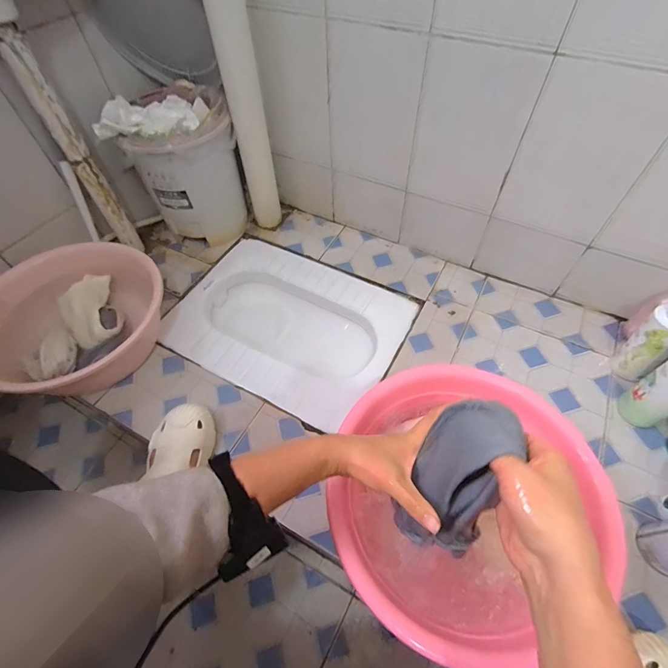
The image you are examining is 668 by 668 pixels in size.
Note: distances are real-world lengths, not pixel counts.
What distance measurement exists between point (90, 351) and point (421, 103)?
798 millimetres

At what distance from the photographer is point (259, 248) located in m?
0.970

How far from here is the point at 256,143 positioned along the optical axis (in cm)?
89.5

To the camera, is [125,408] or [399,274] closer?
[125,408]

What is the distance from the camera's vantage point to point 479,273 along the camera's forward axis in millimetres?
907

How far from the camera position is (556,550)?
246mm

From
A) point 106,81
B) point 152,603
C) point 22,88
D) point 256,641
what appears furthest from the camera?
point 106,81

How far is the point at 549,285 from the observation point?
2.772ft

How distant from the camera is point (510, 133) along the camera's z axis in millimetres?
657

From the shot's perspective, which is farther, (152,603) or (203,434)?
(203,434)

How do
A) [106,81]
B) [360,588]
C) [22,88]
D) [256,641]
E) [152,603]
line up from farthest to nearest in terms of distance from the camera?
[106,81]
[22,88]
[256,641]
[360,588]
[152,603]

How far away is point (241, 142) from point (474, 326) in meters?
0.708

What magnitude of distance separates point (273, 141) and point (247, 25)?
223 millimetres

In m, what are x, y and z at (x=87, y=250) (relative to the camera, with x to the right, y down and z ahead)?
(-0.540, -0.184, 0.799)

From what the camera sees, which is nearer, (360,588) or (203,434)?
(360,588)

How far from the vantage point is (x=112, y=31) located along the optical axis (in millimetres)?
812

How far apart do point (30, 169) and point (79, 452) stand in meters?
0.608

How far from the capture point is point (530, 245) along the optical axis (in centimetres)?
79.7

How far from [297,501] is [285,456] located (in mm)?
297

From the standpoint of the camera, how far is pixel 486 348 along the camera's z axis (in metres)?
0.786

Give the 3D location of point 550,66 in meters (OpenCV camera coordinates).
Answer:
(0.333, -0.411, 0.561)

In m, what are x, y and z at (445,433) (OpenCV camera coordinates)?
(0.110, 0.098, 0.359)

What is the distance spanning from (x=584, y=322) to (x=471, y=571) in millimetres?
598
